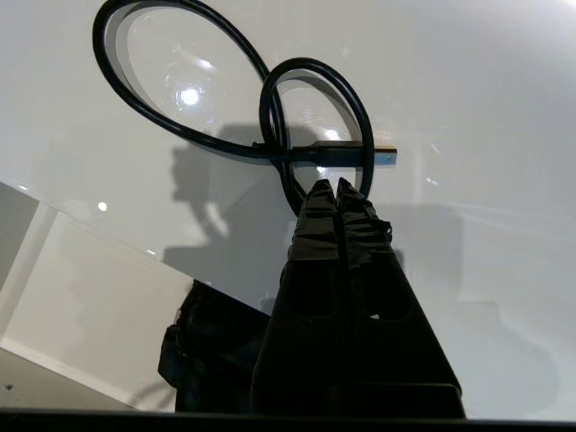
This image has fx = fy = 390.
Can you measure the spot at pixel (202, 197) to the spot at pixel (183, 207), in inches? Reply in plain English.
The estimated distance from the spot at pixel (183, 207) to the spot at pixel (202, 197) is 0.4 in.
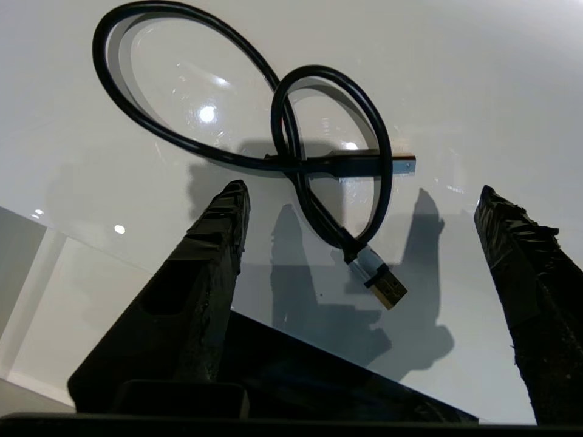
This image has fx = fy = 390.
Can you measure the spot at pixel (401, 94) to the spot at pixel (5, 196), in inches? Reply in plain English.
The estimated distance from the spot at pixel (5, 196) to the spot at pixel (401, 94) is 6.9 in.
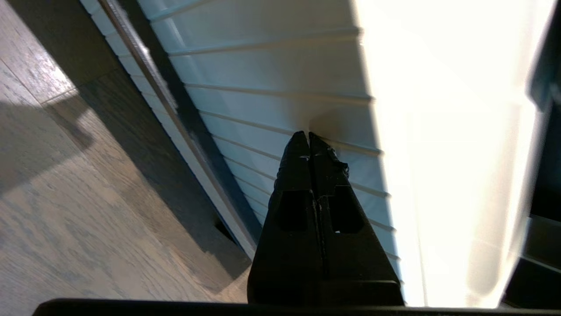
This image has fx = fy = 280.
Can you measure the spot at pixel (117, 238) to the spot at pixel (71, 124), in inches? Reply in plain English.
The estimated distance from the spot at pixel (71, 124) to the spot at pixel (117, 238) is 7.5 in.
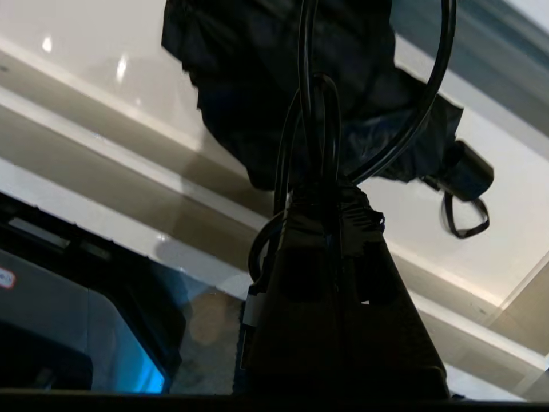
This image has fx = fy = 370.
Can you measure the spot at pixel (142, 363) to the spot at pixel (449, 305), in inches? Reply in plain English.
The estimated distance from the spot at pixel (449, 305) to the spot at pixel (142, 363) is 14.0 in.
